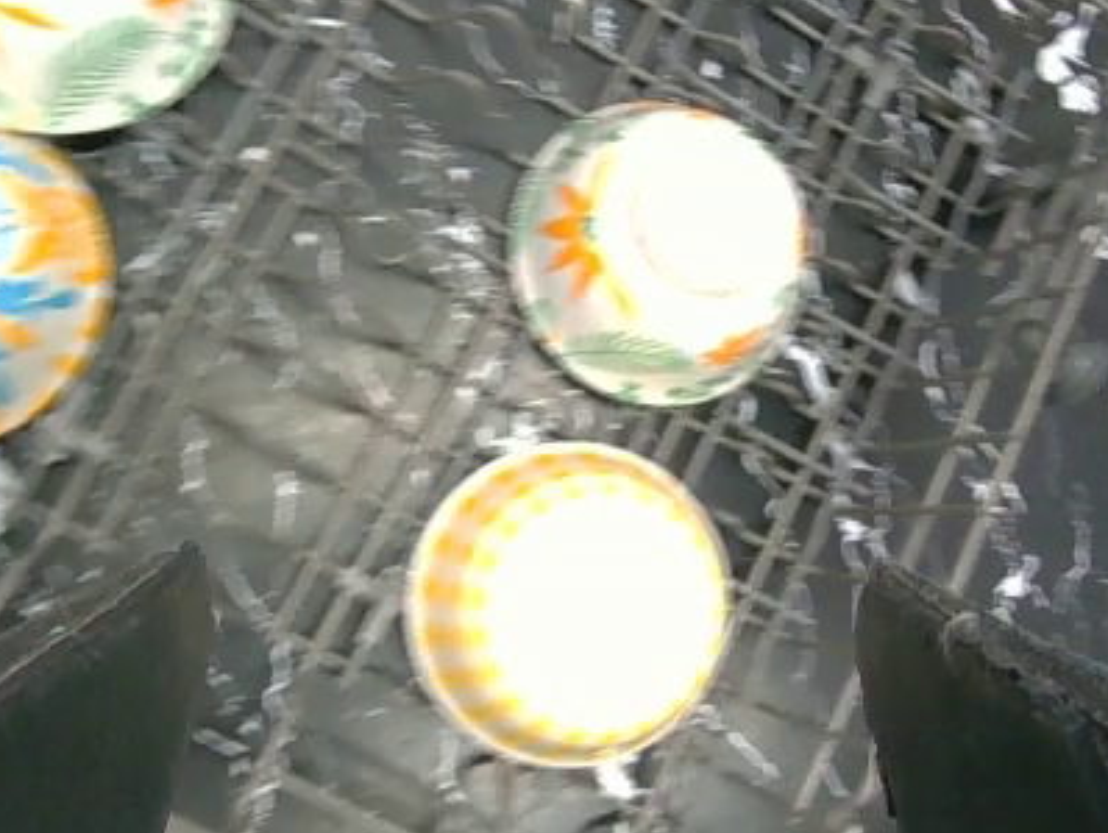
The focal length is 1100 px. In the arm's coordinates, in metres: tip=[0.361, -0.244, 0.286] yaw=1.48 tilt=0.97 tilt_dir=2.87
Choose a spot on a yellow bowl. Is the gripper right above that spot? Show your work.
Yellow bowl: at (566, 611)
Where the gripper would land: (361, 541)
Error right in the image ≈ 0.061 m
Error up in the image ≈ -0.022 m
Image right, in the arm's axes = (cos(yaw), sin(yaw)) = (cos(1.48), sin(1.48)) = (0.091, 0.996)
Image up, in the arm's axes = (-sin(yaw), cos(yaw)) = (-0.996, 0.091)
Move = error right × image right + error up × image up = 0.061 × (0.091, 0.996) + (-0.022) × (-0.996, 0.091) = (0.027, 0.059) m
Goal = tip + move = (0.361, -0.244) + (0.027, 0.059) = (0.388, -0.185) m
Distance to move = √(0.027² + 0.059²) = 0.065 m
Lined up (within 0.02 m)? 0.065 ≥ 0.02, so no
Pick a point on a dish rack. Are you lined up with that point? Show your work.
Dish rack: at (956, 40)
Where the gripper would land: (361, 541)
Error right in the image ≈ 0.256 m
Error up in the image ≈ 0.219 m
Image right, in the arm's axes = (cos(yaw), sin(yaw)) = (cos(1.48), sin(1.48)) = (0.091, 0.996)
Image up, in the arm's axes = (-sin(yaw), cos(yaw)) = (-0.996, 0.091)
Move = error right × image right + error up × image up = 0.256 × (0.091, 0.996) + 0.219 × (-0.996, 0.091) = (-0.195, 0.275) m
Goal = tip + move = (0.361, -0.244) + (-0.195, 0.275) = (0.166, 0.031) m
Distance to move = √((-0.195)² + 0.275²) = 0.337 m
Lined up (within 0.02 m)? 0.337 ≥ 0.02, so no
